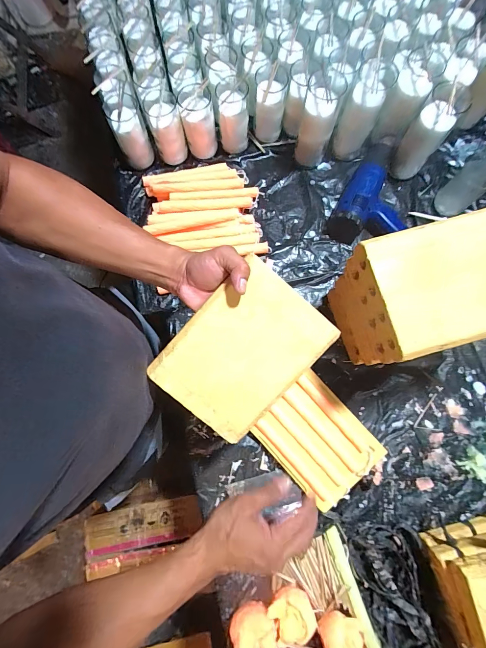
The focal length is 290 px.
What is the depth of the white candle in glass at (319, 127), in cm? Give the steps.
Edge pixels: (325, 87), (306, 167)
Real size ≈ 17.3 cm
Size in the image = sqrt((325 - 306)^2 + (167 - 87)^2) = 82 px
Distance = focal length * real size / size in the image = 290 * 17.3 / 82 = 61.2 cm
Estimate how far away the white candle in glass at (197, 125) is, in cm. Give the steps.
Edge pixels: (189, 81), (204, 160)
Real size ≈ 17.4 cm
Size in the image = sqrt((204 - 189)^2 + (160 - 81)^2) = 80 px
Distance = focal length * real size / size in the image = 290 * 17.4 / 80 = 63.1 cm
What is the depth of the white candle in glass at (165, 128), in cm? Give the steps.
Edge pixels: (157, 92), (182, 163)
Real size ≈ 16.3 cm
Size in the image = sqrt((182 - 157)^2 + (163 - 92)^2) = 75 px
Distance = focal length * real size / size in the image = 290 * 16.3 / 75 = 63.0 cm
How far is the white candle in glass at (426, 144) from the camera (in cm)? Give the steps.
Edge pixels: (449, 104), (393, 177)
Real size ≈ 18.8 cm
Size in the image = sqrt((449 - 393)^2 + (177 - 104)^2) = 92 px
Distance = focal length * real size / size in the image = 290 * 18.8 / 92 = 59.3 cm
